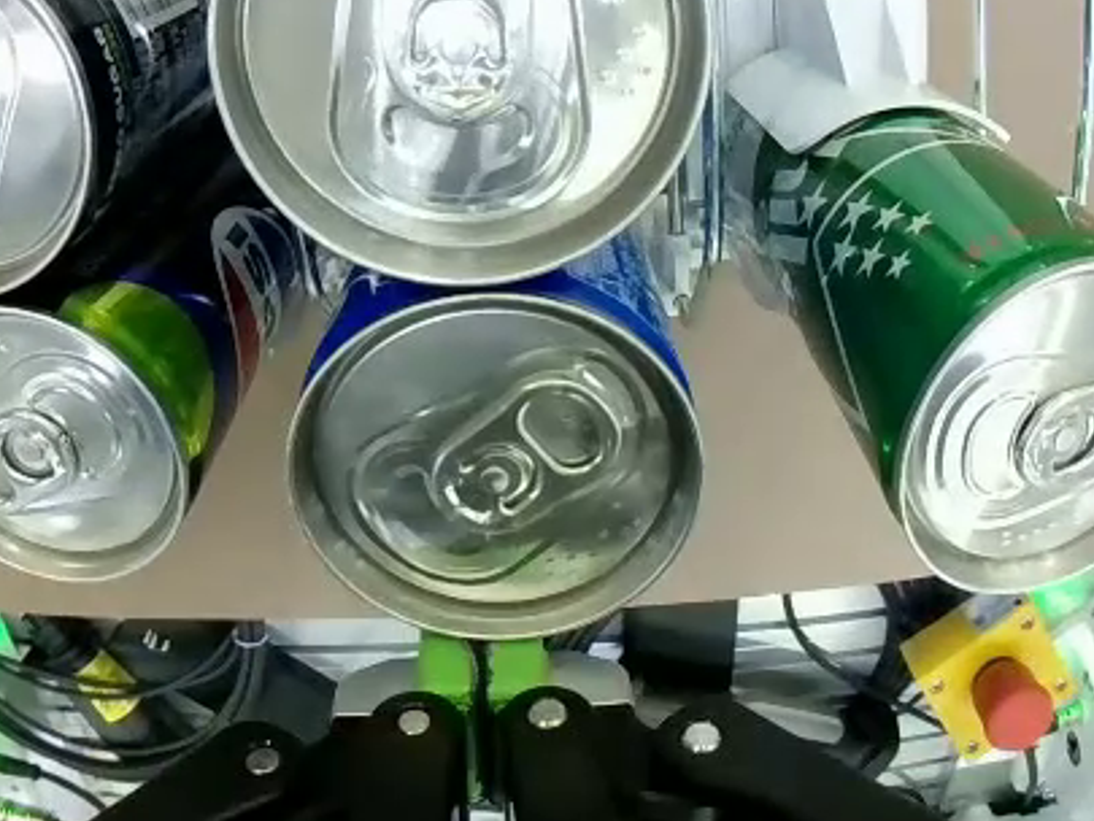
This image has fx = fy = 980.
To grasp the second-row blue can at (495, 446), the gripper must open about 5.0 cm.
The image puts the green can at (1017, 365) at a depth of 10.4 cm.
